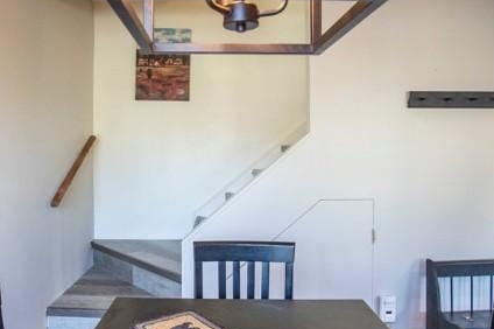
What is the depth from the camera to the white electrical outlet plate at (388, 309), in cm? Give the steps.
Edges: (387, 294), (387, 324)
Actual size parallel to the image plane ≈ 17.8 cm
Size in the image = 324 - 294 = 30 px
Focal length ≈ 450 px
Distance from the camera = focal length * actual size / size in the image = 450 * 17.8 / 30 = 267.0 cm
